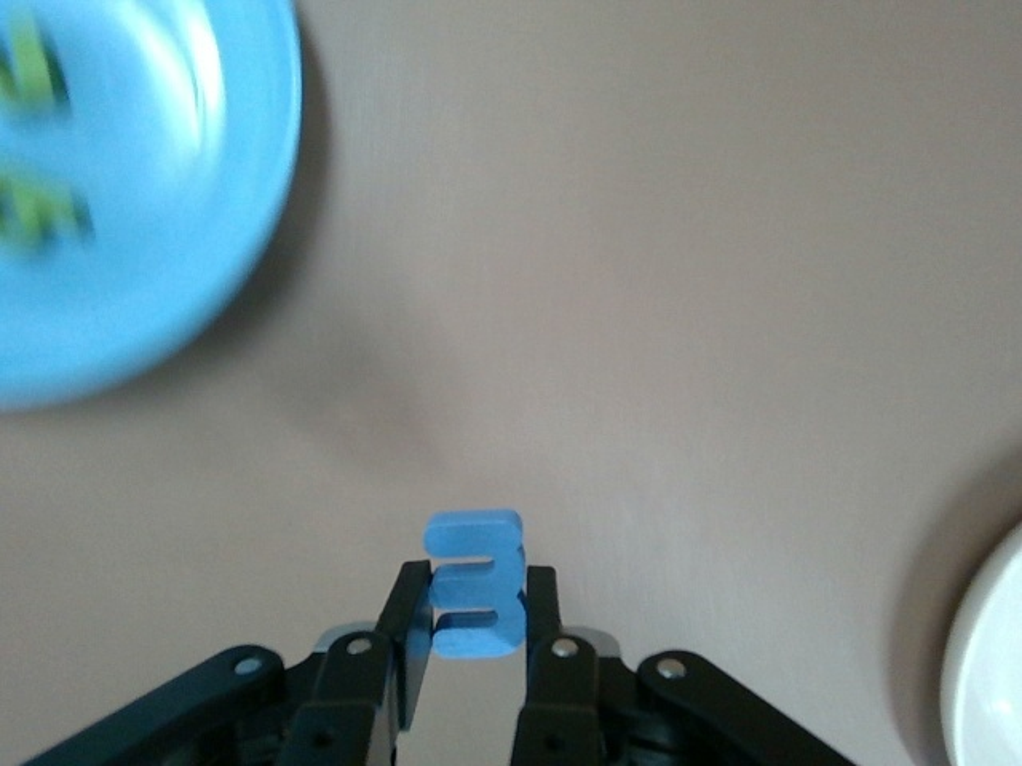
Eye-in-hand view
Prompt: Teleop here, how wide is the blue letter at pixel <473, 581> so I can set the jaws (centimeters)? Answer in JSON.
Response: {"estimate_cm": 2.4}

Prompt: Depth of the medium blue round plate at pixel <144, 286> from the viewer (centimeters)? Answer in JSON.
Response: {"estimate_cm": 20.4}

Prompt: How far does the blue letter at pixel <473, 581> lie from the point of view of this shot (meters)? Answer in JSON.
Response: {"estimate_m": 0.149}

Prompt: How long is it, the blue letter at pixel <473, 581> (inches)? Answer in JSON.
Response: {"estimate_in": 1.4}

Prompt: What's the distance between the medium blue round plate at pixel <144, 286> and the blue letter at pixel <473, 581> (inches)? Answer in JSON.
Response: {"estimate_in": 5.9}

